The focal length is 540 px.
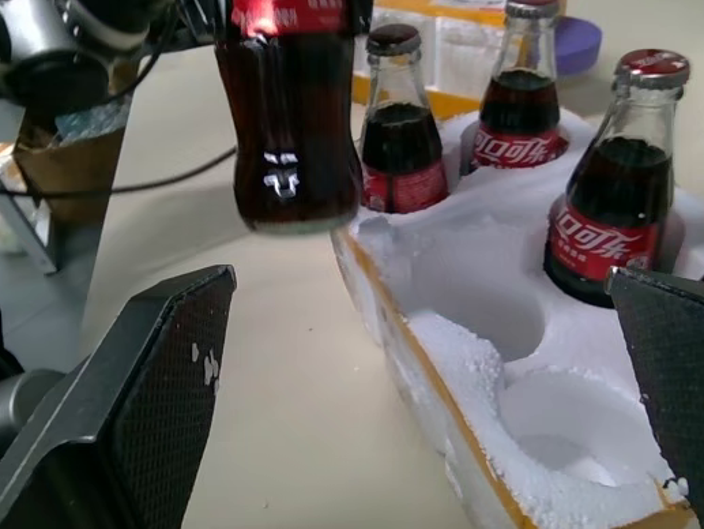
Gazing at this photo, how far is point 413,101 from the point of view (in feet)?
0.93

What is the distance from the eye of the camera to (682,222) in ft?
0.85

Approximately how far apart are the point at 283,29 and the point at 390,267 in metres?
0.13

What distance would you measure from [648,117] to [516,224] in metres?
0.08

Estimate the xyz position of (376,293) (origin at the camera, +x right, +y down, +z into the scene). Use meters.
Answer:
(0.013, 0.015, 0.279)

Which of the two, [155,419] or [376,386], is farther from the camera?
[376,386]

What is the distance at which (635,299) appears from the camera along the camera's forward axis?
0.10 meters

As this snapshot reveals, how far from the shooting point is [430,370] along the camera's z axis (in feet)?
0.74

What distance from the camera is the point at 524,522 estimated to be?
178 mm

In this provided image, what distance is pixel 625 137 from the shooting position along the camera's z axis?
0.23 metres

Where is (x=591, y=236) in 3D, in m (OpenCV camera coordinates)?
(0.111, -0.013, 0.250)

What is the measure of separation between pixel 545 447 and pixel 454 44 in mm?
392

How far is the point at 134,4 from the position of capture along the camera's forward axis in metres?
0.34

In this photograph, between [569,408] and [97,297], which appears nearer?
[569,408]

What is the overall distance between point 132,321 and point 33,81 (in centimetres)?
36.5

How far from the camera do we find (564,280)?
0.895 ft

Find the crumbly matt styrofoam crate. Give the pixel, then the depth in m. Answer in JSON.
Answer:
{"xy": [512, 475], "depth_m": 0.186}

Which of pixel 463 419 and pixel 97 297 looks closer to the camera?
pixel 463 419
